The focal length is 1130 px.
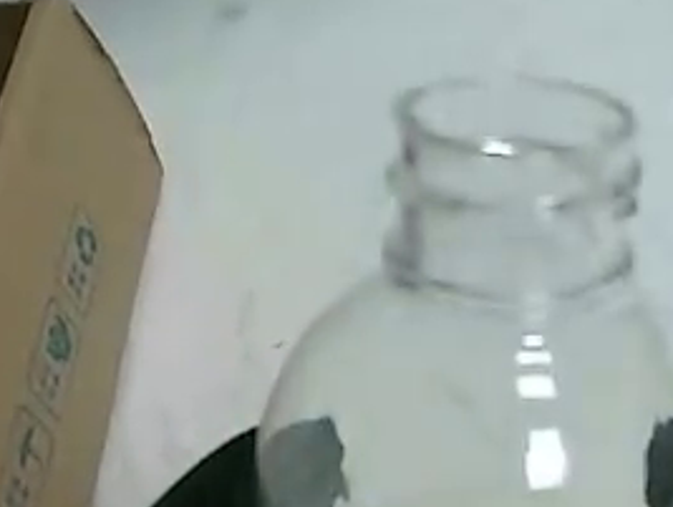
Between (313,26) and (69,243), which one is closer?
(69,243)

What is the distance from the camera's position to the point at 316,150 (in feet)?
0.886

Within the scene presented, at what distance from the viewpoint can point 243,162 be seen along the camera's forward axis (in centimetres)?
27.3

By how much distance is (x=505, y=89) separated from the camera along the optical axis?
26.6cm

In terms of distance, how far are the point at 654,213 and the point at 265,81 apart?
4.19 inches

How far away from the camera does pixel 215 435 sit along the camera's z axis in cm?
22.4

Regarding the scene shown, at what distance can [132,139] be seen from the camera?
243 millimetres

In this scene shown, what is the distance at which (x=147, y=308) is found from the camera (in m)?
0.249

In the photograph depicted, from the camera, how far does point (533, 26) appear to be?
280 millimetres

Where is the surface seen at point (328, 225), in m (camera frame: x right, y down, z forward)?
(-0.002, -0.006, 0.253)

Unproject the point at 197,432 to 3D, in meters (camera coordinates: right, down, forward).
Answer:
(-0.027, 0.035, 0.226)

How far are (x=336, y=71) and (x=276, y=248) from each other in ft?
0.186

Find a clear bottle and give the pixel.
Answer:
[502,356]

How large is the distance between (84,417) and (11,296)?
0.029 metres

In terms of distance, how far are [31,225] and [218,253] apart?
5.8 cm

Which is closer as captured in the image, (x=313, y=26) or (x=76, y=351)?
(x=76, y=351)

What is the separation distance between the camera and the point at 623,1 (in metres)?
0.278
